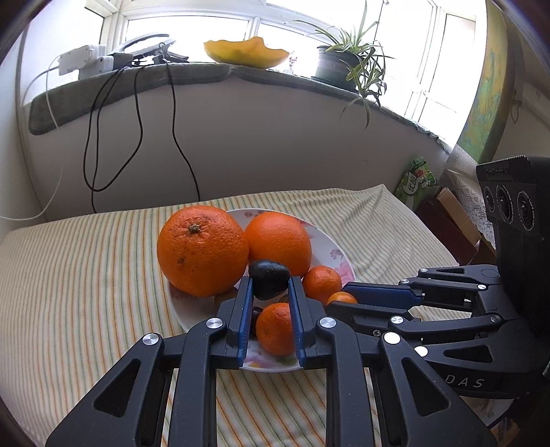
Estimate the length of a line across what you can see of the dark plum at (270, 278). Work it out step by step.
Physical size ≈ 2.4 cm
Endpoints: (266, 259), (274, 297)
Size in pixels = √((274 − 266)² + (297 − 259)²) = 39 px
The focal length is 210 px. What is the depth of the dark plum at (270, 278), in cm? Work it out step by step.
Depth = focal length × physical size / size in pixels = 210 × 2.4 / 39 = 12.9 cm
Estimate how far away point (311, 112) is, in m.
0.416
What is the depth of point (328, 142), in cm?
49.1
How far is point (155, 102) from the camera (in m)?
0.277
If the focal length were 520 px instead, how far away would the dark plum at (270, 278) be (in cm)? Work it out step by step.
Depth = focal length × physical size / size in pixels = 520 × 2.4 / 39 = 32.0 cm
